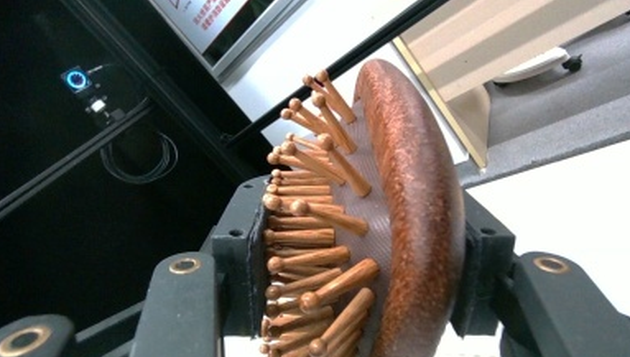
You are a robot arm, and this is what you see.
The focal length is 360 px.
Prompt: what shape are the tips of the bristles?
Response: They're rounded, like little balls.

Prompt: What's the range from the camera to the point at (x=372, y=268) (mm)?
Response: About 81 mm.

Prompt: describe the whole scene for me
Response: A brown wooden hairbrush with wooden pins is held between the dark jaws of a gripper, close to the camera. Behind it on the left is a black area with a small device showing a blue ring and a coiled cable. On the right there's a white surface, grey flooring and pale wood-coloured furniture.

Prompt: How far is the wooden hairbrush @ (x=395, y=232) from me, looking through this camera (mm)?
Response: About 69 mm.

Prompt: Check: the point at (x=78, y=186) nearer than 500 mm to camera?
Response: No.

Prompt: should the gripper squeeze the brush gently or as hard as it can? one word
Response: Gently

